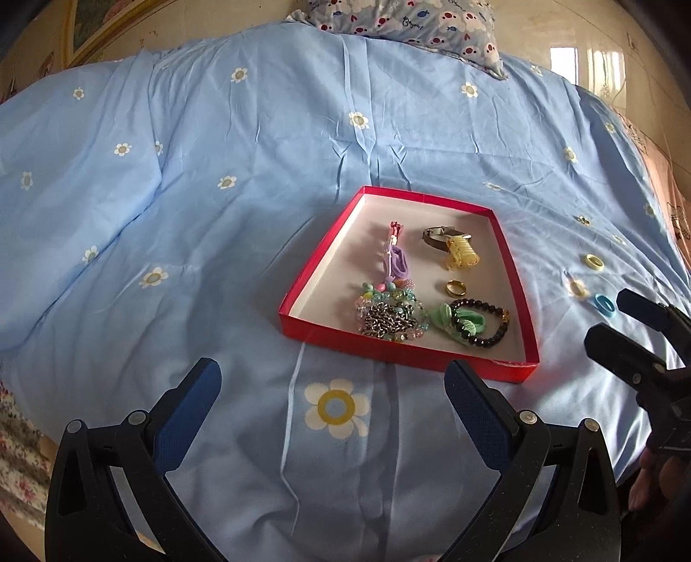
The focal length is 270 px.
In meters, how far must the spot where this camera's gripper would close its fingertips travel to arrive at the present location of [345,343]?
0.066

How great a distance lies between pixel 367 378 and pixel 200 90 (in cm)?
75.0

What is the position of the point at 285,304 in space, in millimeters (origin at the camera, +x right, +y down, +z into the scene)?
(-37, 16, 209)

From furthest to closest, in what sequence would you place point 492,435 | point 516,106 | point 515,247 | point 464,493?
point 516,106 > point 515,247 > point 464,493 > point 492,435

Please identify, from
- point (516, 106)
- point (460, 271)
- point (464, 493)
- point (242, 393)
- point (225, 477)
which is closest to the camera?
point (464, 493)

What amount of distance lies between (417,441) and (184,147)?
0.763 metres

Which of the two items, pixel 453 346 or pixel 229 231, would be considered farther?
pixel 229 231

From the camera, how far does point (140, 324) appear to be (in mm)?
258

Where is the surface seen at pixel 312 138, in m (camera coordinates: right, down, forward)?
(-0.046, -0.319, 0.524)

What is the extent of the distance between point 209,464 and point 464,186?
22.02 inches

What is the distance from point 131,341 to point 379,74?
2.304 ft

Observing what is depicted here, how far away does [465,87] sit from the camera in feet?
1.548

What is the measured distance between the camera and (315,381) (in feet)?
0.600

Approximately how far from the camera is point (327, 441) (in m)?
0.154

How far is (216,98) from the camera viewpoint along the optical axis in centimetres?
50.5

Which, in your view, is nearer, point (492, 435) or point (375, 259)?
point (492, 435)

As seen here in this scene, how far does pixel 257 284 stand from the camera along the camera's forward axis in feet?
0.900

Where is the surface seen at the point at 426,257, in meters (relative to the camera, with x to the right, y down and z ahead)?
(0.109, -0.032, 0.298)

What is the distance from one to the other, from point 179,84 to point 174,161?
23.4 cm

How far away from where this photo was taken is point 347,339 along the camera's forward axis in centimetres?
19.1

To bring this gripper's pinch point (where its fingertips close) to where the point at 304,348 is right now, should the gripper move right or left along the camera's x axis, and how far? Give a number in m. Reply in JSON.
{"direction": "left", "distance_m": 0.022}

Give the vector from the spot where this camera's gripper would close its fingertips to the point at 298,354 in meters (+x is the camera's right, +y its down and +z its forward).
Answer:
(-0.027, 0.020, 0.073)

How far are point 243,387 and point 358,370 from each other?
88 millimetres

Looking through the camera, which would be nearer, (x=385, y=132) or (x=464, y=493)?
(x=464, y=493)

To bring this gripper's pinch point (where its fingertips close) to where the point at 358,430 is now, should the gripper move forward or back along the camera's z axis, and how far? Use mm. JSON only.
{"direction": "forward", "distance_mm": 26}

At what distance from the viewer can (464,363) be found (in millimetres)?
96

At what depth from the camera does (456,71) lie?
0.459 metres
